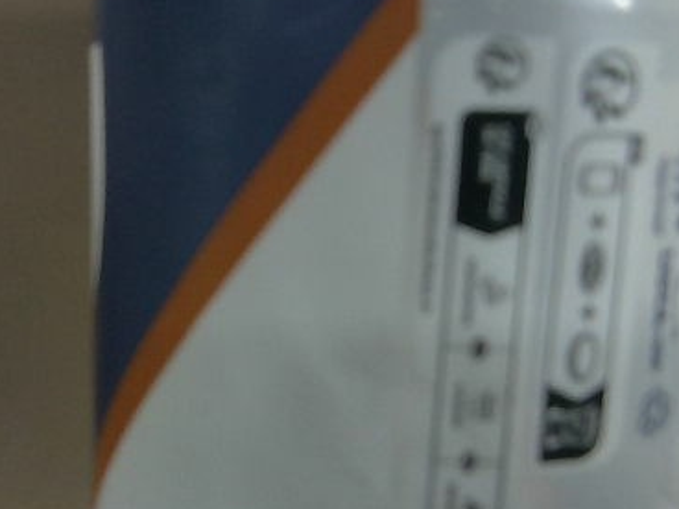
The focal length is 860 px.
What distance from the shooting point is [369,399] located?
0.08 meters

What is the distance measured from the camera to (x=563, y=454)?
0.284 ft

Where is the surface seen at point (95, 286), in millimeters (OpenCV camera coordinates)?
(-49, 6, 168)

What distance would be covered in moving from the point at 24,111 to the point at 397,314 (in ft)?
0.36

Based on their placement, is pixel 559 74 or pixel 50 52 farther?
pixel 50 52

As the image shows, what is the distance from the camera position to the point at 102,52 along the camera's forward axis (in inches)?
3.44

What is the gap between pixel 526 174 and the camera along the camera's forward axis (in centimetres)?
8.0

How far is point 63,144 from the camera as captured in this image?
6.44 inches

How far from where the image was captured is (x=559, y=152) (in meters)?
0.08

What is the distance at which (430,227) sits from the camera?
0.256 ft

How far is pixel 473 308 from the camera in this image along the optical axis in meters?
0.08

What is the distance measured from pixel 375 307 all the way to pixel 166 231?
0.070ft

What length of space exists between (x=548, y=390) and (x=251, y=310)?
0.098 feet

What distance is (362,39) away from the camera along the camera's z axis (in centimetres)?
7.5

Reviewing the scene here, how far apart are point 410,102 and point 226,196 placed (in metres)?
0.02

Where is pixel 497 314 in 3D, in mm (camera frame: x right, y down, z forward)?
(15, 6, 81)

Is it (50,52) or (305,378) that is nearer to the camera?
(305,378)

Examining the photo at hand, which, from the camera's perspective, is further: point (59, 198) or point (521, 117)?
point (59, 198)

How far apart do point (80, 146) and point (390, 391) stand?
106 mm

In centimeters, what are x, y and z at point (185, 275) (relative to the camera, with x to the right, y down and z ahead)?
(-1.5, 0.2, 8.1)
